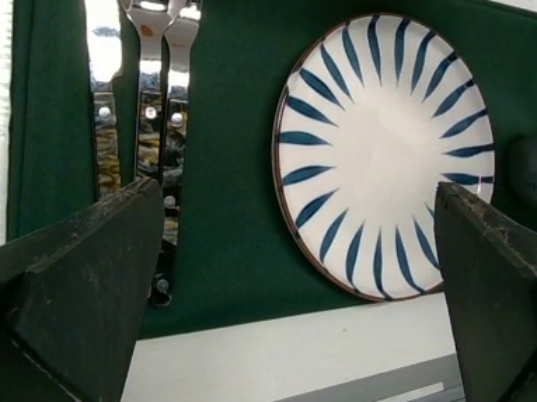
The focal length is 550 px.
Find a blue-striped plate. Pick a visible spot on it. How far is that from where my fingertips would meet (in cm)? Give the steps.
Where the fingertips would meet: at (296, 193), depth ≈ 14.9 cm
Blue-striped plate: at (380, 112), depth ≈ 39.7 cm
Ahead = object depth − fingertip depth = 39.7 − 14.9 = 24.8 cm
Right of the fingertips ≈ 5.2 cm
Down from the fingertips ≈ -3.0 cm
Total distance = √(ahead² + right² + down²) = √(24.8² + 5.2² + (-3.0)²) = 25.5 cm
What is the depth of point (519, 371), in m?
0.087
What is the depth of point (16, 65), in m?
0.278
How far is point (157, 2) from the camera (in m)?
0.301
